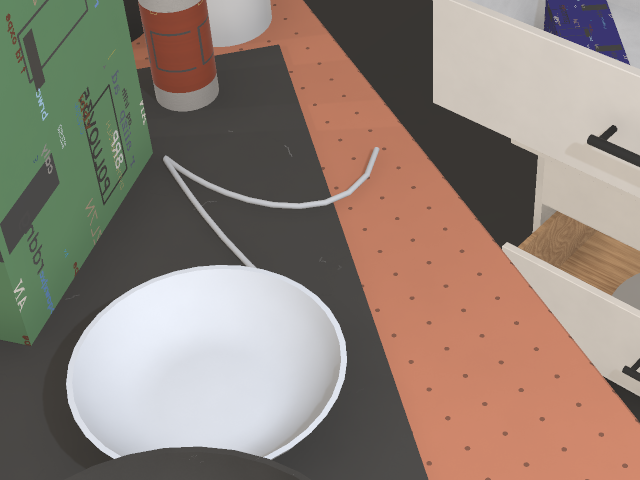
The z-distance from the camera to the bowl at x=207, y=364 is 26 inches.
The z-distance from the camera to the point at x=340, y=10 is 101 inches.
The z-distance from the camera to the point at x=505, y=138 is 88 inches.
